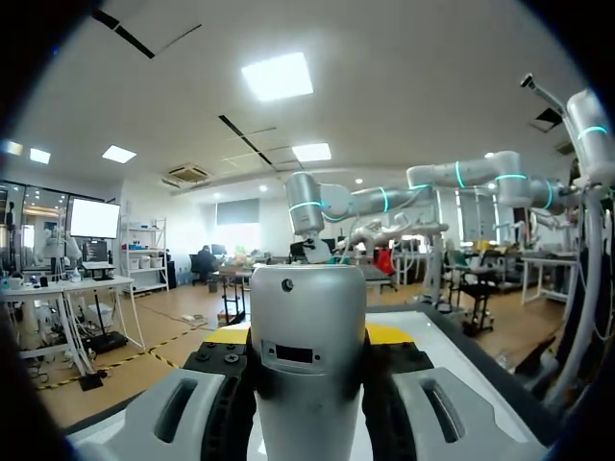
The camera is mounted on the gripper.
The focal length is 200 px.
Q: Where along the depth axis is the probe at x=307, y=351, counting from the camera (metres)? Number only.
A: 0.07
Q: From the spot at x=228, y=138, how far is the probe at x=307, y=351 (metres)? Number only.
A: 3.20
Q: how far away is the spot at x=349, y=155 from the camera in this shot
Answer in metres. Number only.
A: 3.43
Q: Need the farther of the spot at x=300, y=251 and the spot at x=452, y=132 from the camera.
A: spot at x=452, y=132
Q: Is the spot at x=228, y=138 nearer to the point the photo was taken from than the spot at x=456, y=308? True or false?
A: False
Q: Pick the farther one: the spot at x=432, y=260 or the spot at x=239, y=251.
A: spot at x=239, y=251
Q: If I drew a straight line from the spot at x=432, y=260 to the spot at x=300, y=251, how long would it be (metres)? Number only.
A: 2.04
